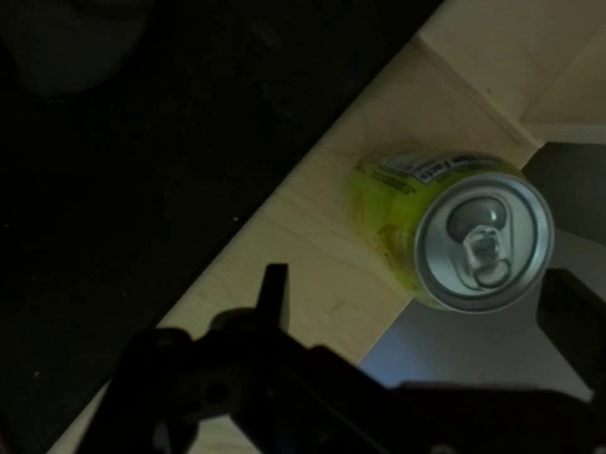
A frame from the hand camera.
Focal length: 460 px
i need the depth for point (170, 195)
26.9 centimeters
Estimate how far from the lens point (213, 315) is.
28.8 centimeters
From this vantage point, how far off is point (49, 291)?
27.7 centimeters
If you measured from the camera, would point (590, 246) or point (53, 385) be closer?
point (53, 385)
